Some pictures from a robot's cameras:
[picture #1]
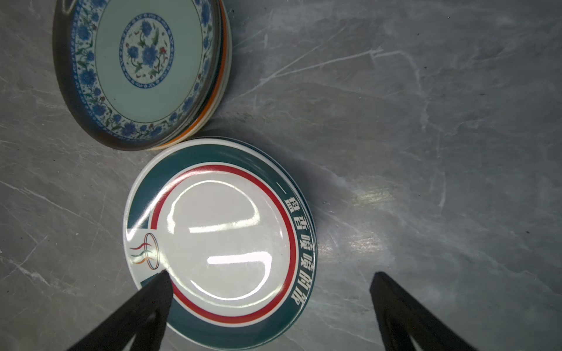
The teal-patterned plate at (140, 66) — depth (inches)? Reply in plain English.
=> Along the camera's viewing axis, the teal-patterned plate at (140, 66) is 6.3 in out.
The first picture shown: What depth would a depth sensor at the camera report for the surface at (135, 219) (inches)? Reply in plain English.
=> In camera coordinates, the surface at (135, 219) has a depth of 7.2 in.
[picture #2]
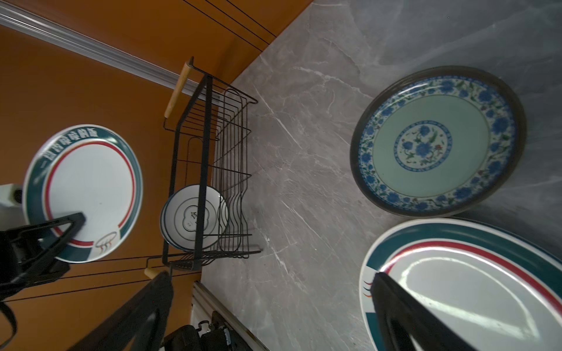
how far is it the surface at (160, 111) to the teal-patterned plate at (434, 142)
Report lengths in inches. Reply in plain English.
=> A straight line from the surface at (160, 111) to the teal-patterned plate at (434, 142) would be 32.8 in long.
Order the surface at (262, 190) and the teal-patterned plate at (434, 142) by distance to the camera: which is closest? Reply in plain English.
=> Out of the surface at (262, 190) and the teal-patterned plate at (434, 142), closest to the camera is the teal-patterned plate at (434, 142).
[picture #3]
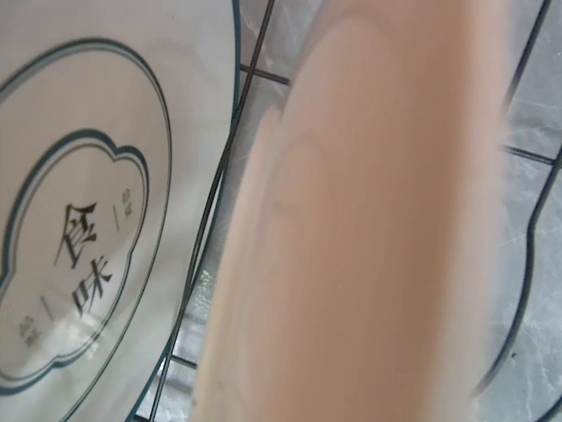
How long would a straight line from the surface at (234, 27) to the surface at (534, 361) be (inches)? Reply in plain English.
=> The vector from the surface at (234, 27) to the surface at (534, 361) has a length of 8.1 in.
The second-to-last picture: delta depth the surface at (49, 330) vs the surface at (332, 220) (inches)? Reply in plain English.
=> The camera's distance to the surface at (49, 330) is greater than its distance to the surface at (332, 220) by 8.9 in.
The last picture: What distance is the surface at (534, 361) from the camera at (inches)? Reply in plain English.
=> The estimated depth of the surface at (534, 361) from the camera is 8.6 in.
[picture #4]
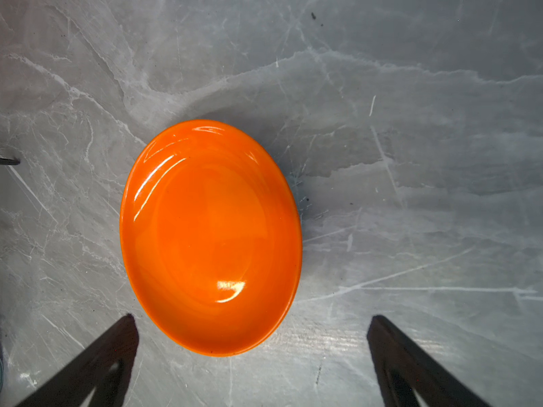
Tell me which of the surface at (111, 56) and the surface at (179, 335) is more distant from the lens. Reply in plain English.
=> In terms of distance to the camera, between the surface at (111, 56) and the surface at (179, 335) the larger belongs to the surface at (111, 56).
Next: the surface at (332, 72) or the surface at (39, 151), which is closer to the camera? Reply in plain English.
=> For the surface at (332, 72) versus the surface at (39, 151), closer to the camera is the surface at (332, 72).
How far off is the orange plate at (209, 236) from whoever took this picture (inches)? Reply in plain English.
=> The camera depth at the orange plate at (209, 236) is 7.0 in.
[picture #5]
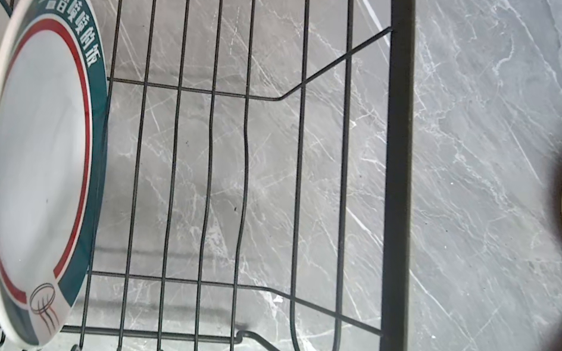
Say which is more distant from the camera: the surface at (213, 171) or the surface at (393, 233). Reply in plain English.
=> Given the surface at (213, 171) and the surface at (393, 233), the farther one from the lens is the surface at (213, 171).
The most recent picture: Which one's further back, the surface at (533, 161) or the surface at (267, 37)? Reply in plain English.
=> Seen from the camera, of the surface at (533, 161) and the surface at (267, 37) the further one is the surface at (533, 161).
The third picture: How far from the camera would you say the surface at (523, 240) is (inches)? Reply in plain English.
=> The camera depth at the surface at (523, 240) is 8.4 in.
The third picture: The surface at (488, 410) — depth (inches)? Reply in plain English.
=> Measured from the camera, the surface at (488, 410) is 8.6 in away.
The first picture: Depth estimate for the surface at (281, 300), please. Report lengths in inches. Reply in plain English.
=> Along the camera's viewing axis, the surface at (281, 300) is 6.6 in out.
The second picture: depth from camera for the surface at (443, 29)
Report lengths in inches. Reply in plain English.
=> Looking through the camera, the surface at (443, 29) is about 9.5 in away.
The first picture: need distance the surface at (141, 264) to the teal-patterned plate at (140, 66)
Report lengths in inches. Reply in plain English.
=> In the real scene, the surface at (141, 264) and the teal-patterned plate at (140, 66) are separated by 6.5 in, point to point.
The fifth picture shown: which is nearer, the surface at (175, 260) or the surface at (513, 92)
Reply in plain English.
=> In the comparison between the surface at (175, 260) and the surface at (513, 92), the closer to the camera is the surface at (175, 260).
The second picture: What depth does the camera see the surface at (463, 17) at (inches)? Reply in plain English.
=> From the look of it, the surface at (463, 17) is 9.0 in from the camera.
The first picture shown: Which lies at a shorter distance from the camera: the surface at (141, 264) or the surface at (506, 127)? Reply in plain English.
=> Of the two, the surface at (141, 264) and the surface at (506, 127), the one nearest the camera is the surface at (506, 127).
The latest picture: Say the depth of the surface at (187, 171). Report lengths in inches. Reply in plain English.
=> The range from the camera to the surface at (187, 171) is 12.2 in.
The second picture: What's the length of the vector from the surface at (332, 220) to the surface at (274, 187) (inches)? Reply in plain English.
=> The distance from the surface at (332, 220) to the surface at (274, 187) is 6.6 in.
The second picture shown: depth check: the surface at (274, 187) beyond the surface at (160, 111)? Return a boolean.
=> False
